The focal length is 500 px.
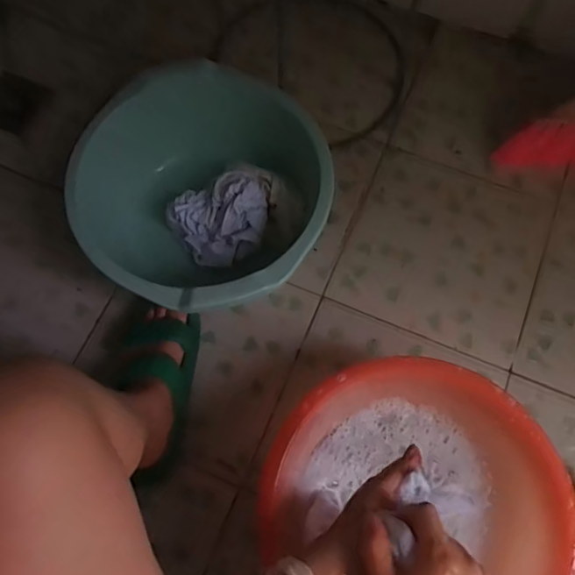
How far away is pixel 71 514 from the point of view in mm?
309

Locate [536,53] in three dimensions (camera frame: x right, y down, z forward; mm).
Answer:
(456, -428, 920)

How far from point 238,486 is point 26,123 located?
730mm

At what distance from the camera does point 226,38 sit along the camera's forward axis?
3.214 ft

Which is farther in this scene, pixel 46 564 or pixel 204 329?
pixel 204 329

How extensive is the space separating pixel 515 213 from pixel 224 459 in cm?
61.0

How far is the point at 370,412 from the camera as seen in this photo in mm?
696

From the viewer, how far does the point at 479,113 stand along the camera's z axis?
0.904 meters

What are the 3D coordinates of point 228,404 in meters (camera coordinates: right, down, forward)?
(-0.086, 0.170, 0.733)

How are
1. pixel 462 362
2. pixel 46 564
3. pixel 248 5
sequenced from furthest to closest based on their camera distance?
pixel 248 5 > pixel 462 362 > pixel 46 564

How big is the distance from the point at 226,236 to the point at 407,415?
1.219 feet

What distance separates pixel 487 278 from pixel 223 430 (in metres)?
0.472

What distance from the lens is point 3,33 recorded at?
98.9 cm

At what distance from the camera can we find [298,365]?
2.474ft

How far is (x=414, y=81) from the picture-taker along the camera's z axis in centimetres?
93.2

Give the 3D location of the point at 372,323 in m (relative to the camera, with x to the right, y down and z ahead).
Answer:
(0.132, 0.056, 0.775)

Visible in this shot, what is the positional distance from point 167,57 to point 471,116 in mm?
586

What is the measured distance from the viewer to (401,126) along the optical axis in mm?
906

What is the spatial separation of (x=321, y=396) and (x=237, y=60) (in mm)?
722

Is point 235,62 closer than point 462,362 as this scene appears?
No

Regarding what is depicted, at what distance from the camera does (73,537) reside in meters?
0.311

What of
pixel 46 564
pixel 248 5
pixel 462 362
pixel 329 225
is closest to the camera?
pixel 46 564
